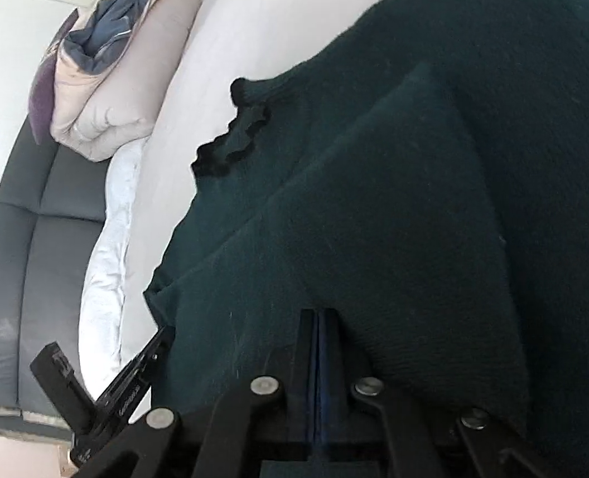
Of the spot at pixel (164, 114) and the spot at pixel (92, 204), the one in front from the camera's view is the spot at pixel (164, 114).
Taking the spot at pixel (191, 424) as the reference, the spot at pixel (296, 352) is farther away by 27 mm.
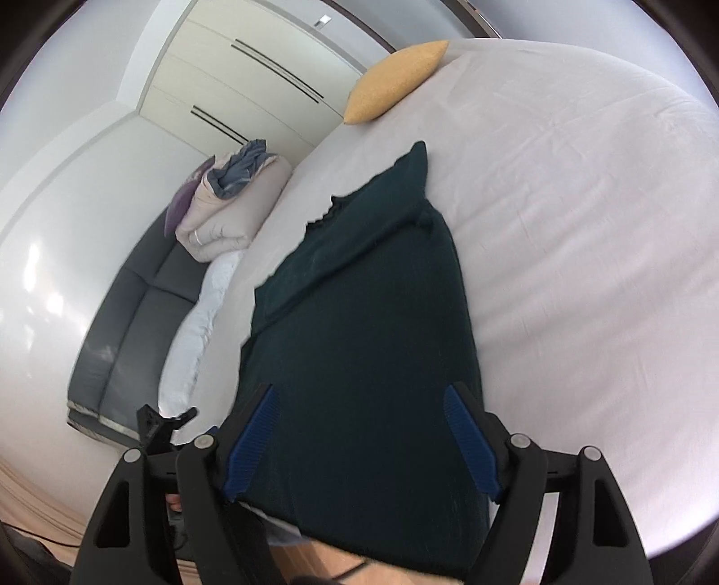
Of the spot at pixel (168, 246) and the spot at pixel (349, 109), the one in front from the camera's view is the spot at pixel (349, 109).
Taking the spot at pixel (235, 218) as the reference, the spot at pixel (165, 243) is farther away by 209 mm.
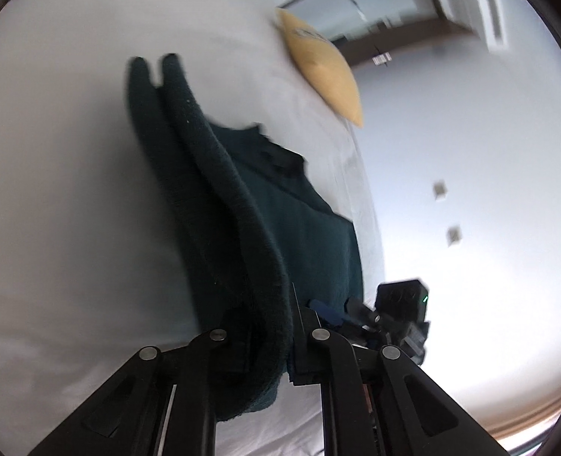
Of the spot at pixel (215, 362) and the spot at pixel (173, 326), the one in front from the camera's view is the spot at pixel (215, 362).
Taking the spot at pixel (301, 397) as the reference, the spot at pixel (382, 185) is farther away by 1409 mm.
